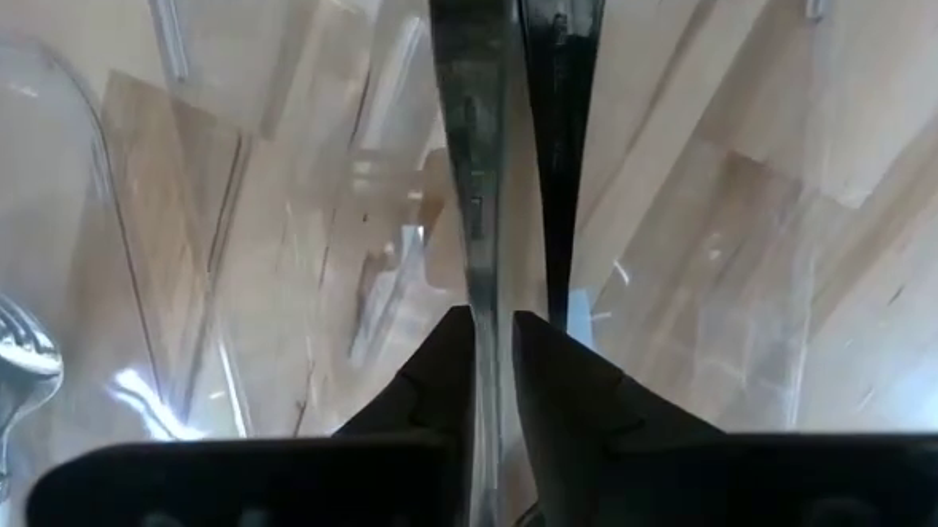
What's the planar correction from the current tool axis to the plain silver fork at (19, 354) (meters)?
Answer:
0.138 m to the left; 0.028 m down
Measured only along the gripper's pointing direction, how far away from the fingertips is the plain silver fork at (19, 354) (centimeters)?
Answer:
3.1 cm
